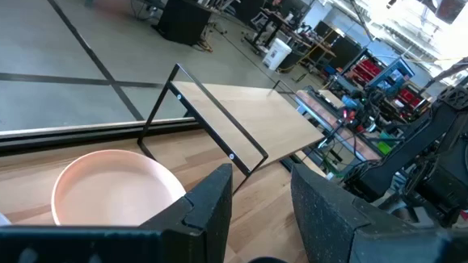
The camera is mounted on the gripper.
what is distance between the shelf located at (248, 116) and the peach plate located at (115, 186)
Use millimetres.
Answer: Close to 252 millimetres.
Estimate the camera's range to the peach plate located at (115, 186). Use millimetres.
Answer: Maybe 395 millimetres.
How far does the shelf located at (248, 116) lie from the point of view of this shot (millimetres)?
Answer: 492 millimetres.
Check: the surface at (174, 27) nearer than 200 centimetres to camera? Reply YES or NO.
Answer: NO
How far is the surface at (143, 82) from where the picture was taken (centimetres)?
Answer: About 242.3 centimetres from the camera.
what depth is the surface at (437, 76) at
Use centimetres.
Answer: Approximately 379.9 centimetres.
